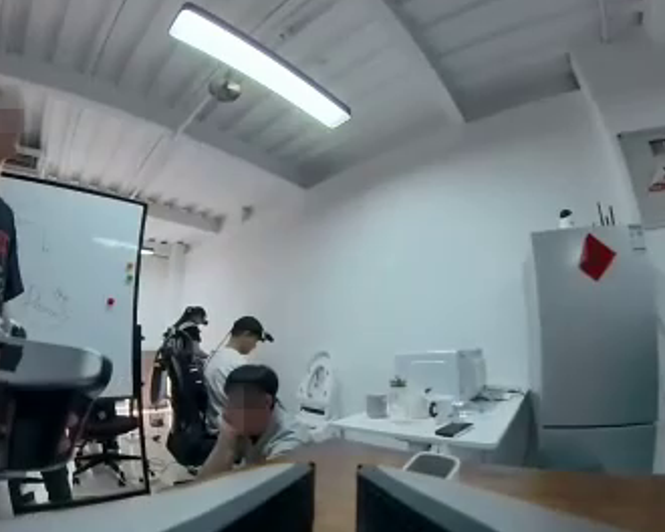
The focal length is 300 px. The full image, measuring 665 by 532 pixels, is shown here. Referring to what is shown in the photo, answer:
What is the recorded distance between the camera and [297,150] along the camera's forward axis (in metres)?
2.963

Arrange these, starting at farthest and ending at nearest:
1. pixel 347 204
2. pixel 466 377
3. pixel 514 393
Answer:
pixel 347 204, pixel 514 393, pixel 466 377

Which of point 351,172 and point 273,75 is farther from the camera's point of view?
point 351,172

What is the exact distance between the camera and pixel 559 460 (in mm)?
921

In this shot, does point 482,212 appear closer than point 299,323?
Yes

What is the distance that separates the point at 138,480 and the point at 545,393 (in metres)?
2.747

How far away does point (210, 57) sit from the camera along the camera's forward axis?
6.195ft

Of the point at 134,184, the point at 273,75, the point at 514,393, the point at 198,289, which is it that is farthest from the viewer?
the point at 198,289

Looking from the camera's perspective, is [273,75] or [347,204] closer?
[273,75]

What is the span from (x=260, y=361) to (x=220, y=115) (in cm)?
249.0

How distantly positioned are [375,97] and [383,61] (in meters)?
0.344

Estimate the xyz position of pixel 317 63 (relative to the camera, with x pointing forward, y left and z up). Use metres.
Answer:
(2.002, 0.106, 1.434)

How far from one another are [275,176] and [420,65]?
172.0 centimetres

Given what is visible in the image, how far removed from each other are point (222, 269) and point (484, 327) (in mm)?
3559

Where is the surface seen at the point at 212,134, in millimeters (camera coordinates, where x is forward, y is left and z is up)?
(2561, 1050, 1193)

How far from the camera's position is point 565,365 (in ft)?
3.333

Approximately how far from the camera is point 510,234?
1.829 m

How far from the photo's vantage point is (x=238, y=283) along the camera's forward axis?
3861 mm

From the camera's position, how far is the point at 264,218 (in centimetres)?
377.4

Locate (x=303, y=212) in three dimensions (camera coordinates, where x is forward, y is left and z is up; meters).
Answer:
(3.293, 0.313, 0.580)

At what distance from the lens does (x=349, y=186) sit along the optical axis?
292.0 centimetres

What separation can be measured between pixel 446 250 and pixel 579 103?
1.437 m

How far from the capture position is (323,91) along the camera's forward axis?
5.847 feet
